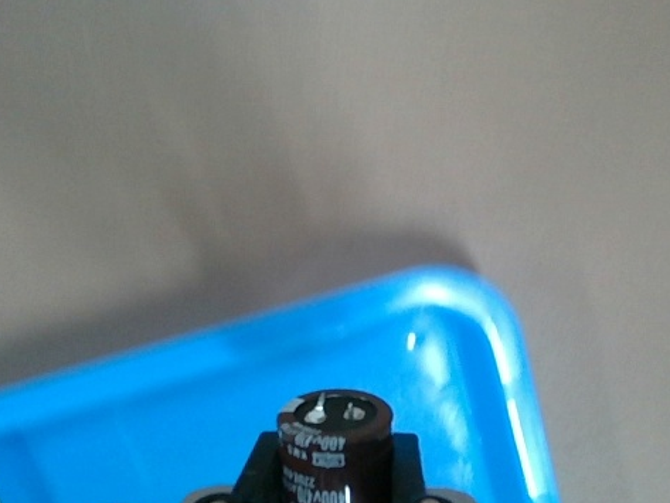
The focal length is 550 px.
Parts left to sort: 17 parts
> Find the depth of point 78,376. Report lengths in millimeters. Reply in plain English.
I'd say 203 mm.
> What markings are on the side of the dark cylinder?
Pale printed letters and numbers
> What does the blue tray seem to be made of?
Shiny plastic
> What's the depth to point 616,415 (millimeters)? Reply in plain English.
I'd say 242 mm.
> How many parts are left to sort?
17 parts
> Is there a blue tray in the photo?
Yes, there is a blue tray in the photo.
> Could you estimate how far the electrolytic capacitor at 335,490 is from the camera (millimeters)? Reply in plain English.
Roughly 125 mm.
